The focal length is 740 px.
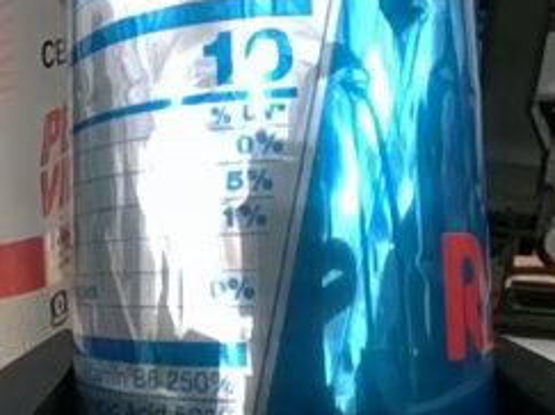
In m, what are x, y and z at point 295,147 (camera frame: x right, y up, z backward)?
(0.002, 0.006, -0.077)

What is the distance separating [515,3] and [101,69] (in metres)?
0.451

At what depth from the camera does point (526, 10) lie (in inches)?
19.30

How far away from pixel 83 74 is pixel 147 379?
3.7 cm

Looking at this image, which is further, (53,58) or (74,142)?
(53,58)

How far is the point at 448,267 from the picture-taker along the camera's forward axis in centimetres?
8.1

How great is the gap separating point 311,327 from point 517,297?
57.5 cm

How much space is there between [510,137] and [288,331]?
1.550ft

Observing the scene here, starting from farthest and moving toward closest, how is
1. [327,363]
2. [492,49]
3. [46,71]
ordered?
[492,49] > [46,71] > [327,363]

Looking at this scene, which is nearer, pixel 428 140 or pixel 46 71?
pixel 428 140

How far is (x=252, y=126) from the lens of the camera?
77 mm

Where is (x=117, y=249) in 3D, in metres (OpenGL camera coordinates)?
(-0.018, -0.005, -0.080)

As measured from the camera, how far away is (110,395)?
8.0 cm

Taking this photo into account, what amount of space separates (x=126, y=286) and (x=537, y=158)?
480 mm

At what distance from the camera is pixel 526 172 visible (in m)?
0.524

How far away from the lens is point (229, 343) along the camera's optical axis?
0.075m

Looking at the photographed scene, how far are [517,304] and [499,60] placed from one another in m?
0.210

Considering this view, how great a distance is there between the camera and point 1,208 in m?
0.194

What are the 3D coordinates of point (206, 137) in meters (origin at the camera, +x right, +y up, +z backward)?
(-0.008, 0.007, -0.078)

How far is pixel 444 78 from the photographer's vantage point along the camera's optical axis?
0.083m

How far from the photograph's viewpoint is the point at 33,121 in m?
0.193

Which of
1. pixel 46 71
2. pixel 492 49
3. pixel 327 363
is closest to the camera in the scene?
pixel 327 363

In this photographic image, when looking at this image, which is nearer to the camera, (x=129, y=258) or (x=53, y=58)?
(x=129, y=258)
